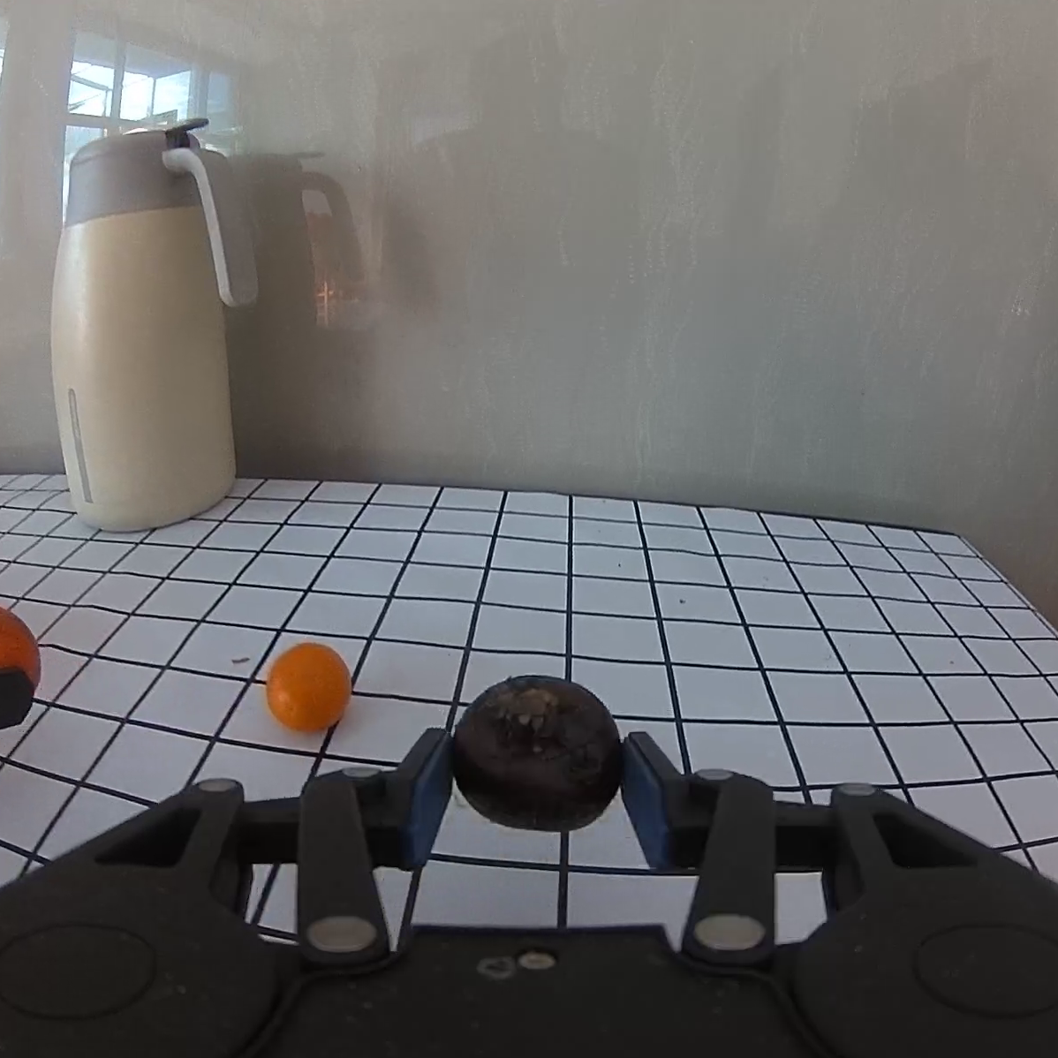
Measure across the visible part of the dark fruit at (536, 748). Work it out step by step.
Physical size ≈ 3.4 cm
Opposite edges: (536, 676), (536, 829)
Apparent size = 829 − 676 = 153 px
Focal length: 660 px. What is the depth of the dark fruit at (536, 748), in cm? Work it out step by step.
Distance from the camera = focal length × physical size / apparent size = 660 × 3.4 / 153 = 14.7 cm
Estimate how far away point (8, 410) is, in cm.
49.9
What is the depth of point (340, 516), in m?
0.436
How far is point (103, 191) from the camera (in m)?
0.291
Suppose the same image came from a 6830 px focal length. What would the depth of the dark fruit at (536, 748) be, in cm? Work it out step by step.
Distance from the camera = focal length × physical size / apparent size = 6830 × 3.4 / 153 = 151.8 cm
